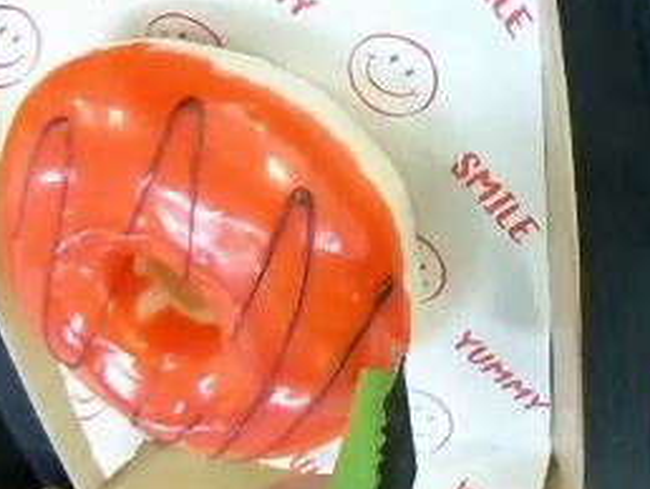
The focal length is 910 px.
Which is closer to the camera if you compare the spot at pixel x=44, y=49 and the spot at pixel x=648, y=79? The spot at pixel x=648, y=79.
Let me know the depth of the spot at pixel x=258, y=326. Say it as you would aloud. Sixteen centimetres.
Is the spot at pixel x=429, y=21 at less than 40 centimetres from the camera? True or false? True.
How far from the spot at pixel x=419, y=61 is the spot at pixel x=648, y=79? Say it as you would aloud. Four centimetres.
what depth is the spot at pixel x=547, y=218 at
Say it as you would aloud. Seventeen centimetres.
